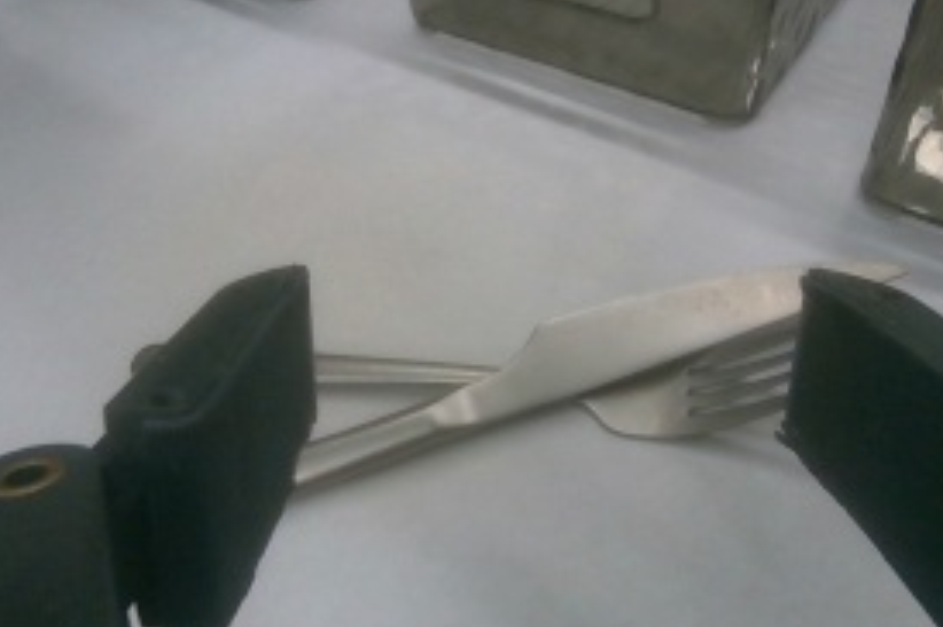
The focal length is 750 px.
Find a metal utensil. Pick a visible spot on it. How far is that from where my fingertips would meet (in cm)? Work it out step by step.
Where the fingertips would meet: at (543, 305), depth ~ 11.2 cm
Metal utensil: at (593, 346), depth ~ 20.0 cm
Ahead = object depth - fingertip depth = 20.0 - 11.2 = 8.8 cm
Right of the fingertips ~ 2.0 cm
Down from the fingertips ~ 1.6 cm
Straight-line distance = sqrt(ahead**2 + right**2 + down**2) = sqrt(8.8**2 + 2.0**2 + 1.6**2) = 9.2 cm
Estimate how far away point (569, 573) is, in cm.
16.8
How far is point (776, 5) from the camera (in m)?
0.222
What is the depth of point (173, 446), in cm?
6.5
